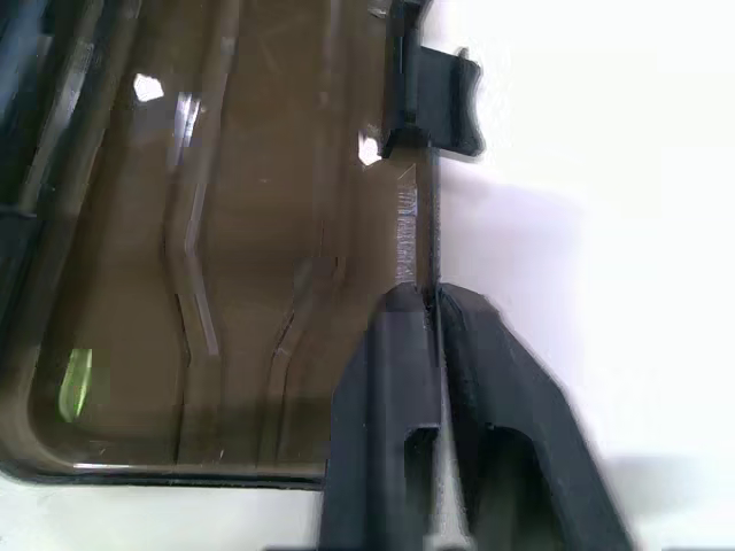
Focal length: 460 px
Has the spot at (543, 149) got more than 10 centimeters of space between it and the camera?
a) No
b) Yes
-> b
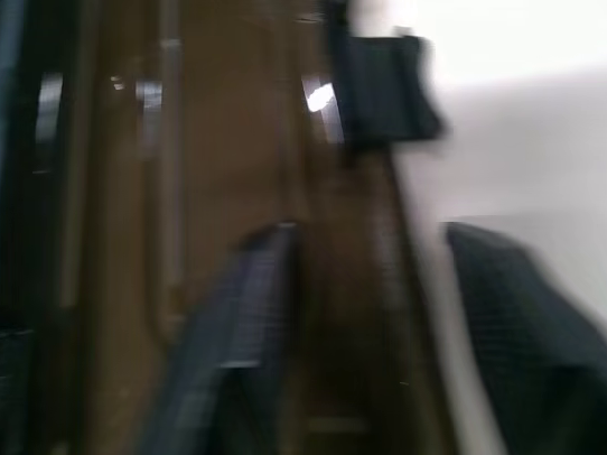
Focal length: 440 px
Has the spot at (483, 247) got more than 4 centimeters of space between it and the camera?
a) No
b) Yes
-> b
